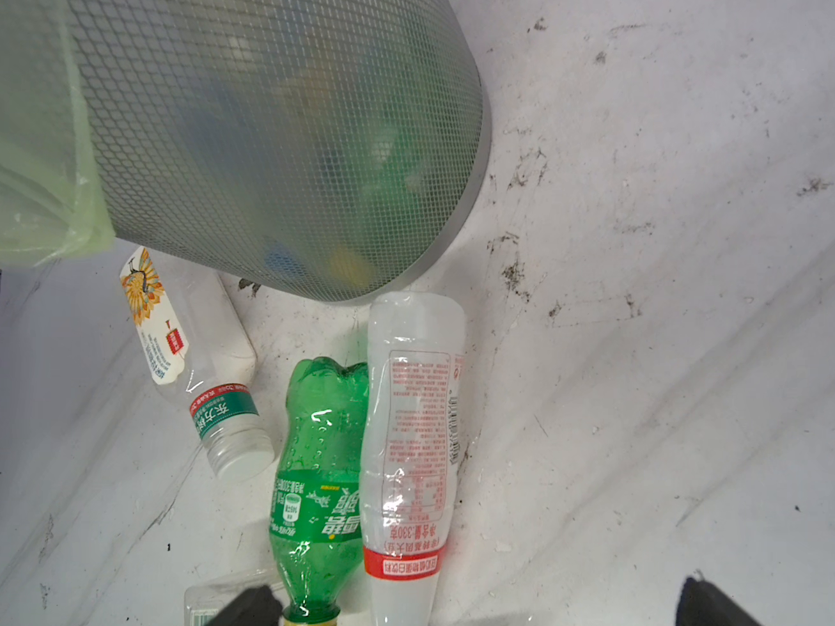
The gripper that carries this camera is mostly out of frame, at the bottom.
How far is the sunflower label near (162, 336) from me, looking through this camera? 322 millimeters
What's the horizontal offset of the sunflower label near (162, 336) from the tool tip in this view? 236 millimeters to the left
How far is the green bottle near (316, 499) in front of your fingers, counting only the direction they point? 123 millimeters
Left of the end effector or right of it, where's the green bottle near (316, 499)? left
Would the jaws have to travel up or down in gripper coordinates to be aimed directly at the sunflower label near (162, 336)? down
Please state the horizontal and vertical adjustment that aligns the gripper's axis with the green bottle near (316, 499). 91 millimeters to the left, then 85 millimeters down
